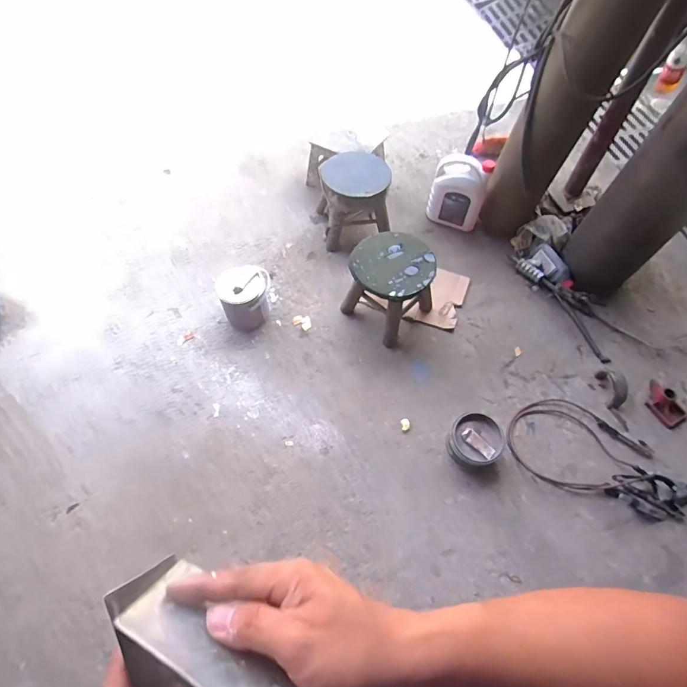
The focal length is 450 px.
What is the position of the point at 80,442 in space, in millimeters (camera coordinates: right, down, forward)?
(-828, 311, 1411)

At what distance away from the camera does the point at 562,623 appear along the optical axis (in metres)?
0.28

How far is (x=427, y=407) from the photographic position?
148.0 cm

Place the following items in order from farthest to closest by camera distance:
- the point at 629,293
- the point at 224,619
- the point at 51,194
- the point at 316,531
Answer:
the point at 51,194 → the point at 629,293 → the point at 316,531 → the point at 224,619

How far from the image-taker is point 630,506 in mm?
1333

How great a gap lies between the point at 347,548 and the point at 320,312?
810 mm

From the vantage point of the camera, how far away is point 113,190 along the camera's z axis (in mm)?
2213

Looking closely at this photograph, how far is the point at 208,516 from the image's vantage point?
1270 mm

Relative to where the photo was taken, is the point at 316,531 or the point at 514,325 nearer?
the point at 316,531

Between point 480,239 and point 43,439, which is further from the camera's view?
point 480,239

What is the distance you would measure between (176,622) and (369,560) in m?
1.07

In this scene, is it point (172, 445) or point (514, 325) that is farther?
point (514, 325)

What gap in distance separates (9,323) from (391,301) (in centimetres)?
140.4

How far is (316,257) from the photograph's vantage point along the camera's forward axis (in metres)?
1.81

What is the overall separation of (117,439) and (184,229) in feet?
3.43

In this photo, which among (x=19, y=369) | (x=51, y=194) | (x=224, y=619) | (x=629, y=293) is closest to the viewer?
(x=224, y=619)

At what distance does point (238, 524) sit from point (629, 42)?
5.829ft

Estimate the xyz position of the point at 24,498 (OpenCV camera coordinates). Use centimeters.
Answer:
(-94.1, 45.5, 132.0)

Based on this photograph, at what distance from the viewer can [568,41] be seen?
1.26 m

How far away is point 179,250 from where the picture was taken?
182.7 centimetres

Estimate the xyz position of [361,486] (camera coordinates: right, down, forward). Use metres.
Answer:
(0.054, 0.425, 1.342)

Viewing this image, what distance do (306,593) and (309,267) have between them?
159.2cm

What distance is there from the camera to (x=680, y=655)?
0.27 m
